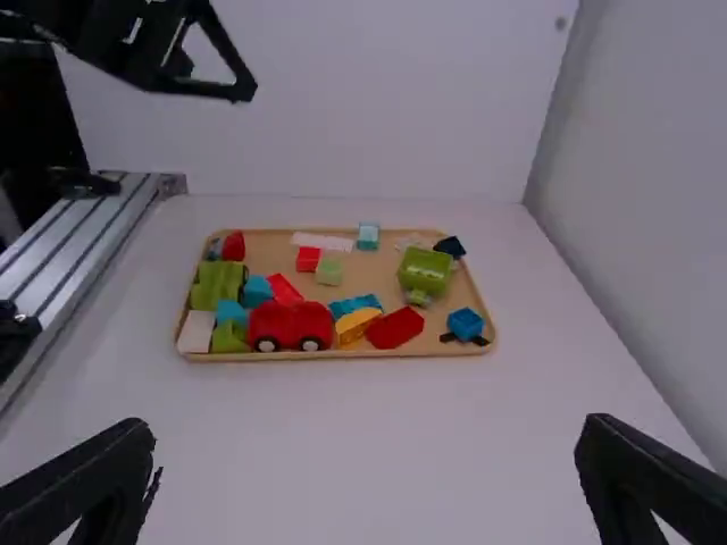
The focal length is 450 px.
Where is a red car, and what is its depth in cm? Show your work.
Position in the image: (301, 326)
Edges: (249, 325), (332, 325)
Size in pixels = 332 − 249 = 83 px
Physical size ≈ 9.2 cm
Distance from the camera = focal length × physical size / size in pixels = 450 × 9.2 / 83 = 49.9 cm
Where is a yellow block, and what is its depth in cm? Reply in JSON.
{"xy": [352, 324], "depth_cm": 50.4}
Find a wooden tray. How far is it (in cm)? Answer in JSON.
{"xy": [369, 271], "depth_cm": 63.5}
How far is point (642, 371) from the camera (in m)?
0.52
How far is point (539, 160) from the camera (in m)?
0.82
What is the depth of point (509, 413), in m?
0.46
